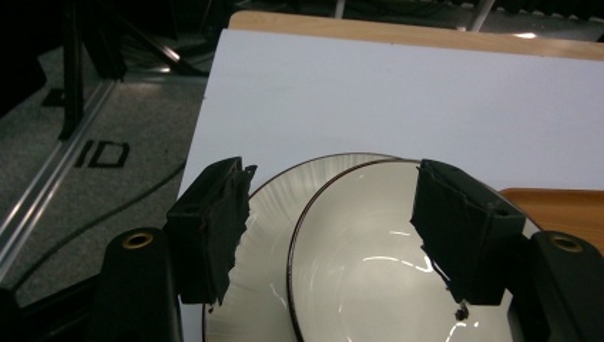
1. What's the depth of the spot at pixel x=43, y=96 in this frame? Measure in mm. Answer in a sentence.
The distance between the lens and the spot at pixel x=43, y=96 is 1125 millimeters.
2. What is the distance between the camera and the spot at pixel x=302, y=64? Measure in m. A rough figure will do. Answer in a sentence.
The distance from the camera to the spot at pixel x=302, y=64 is 0.32 meters.
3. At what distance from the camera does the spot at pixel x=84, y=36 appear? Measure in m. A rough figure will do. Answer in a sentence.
The spot at pixel x=84, y=36 has a depth from the camera of 1.09 meters.
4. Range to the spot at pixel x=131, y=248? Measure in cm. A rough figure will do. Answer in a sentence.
The camera is separated from the spot at pixel x=131, y=248 by 6 centimeters.
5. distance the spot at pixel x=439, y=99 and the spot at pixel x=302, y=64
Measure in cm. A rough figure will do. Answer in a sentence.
The estimated distance from the spot at pixel x=302, y=64 to the spot at pixel x=439, y=99 is 14 centimeters.
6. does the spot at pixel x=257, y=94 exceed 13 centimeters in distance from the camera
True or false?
True
